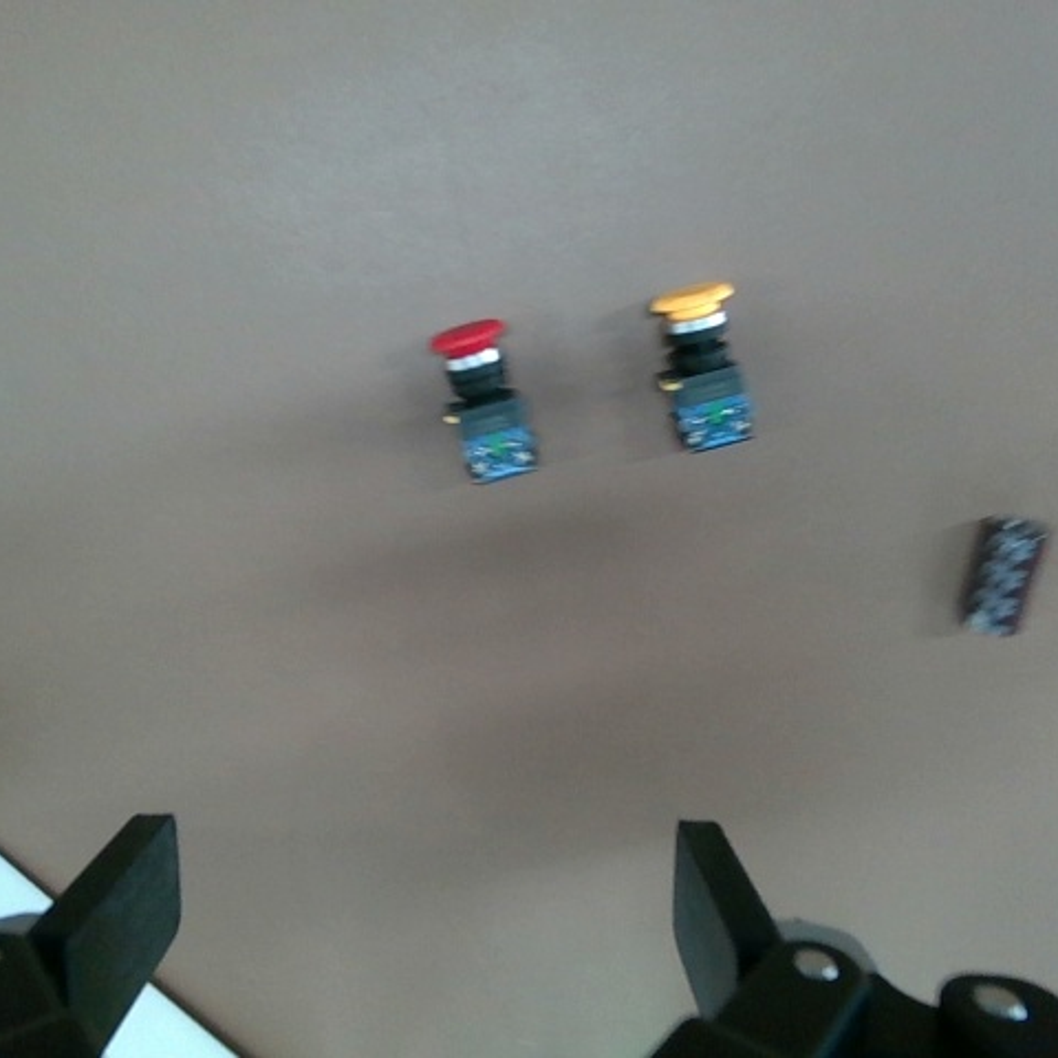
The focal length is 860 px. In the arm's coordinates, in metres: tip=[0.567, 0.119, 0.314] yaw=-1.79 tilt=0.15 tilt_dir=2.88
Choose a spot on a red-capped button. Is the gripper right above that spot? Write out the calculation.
Red-capped button: at (468, 340)
Where the gripper would land: (467, 488)
Gap right in the picture ≈ 0.003 m
Gap up in the picture ≈ 0.082 m
Picture right, in the arm's axes = (cos(yaw), sin(yaw)) = (cos(-1.79), sin(-1.79)) = (-0.217, -0.976)
Picture up, in the arm's axes = (-sin(yaw), cos(yaw)) = (0.976, -0.217)
Move = gap right × picture right + gap up × picture up = 0.003 × (-0.217, -0.976) + 0.082 × (0.976, -0.217) = (0.079, -0.021) m
New position = tip + move = (0.567, 0.119) + (0.079, -0.021) = (0.646, 0.098) m
Length of the move = √(0.079² + (-0.021)²) = 0.082 m
Lined up (within 0.02 m)? 0.082 ≥ 0.02, so no
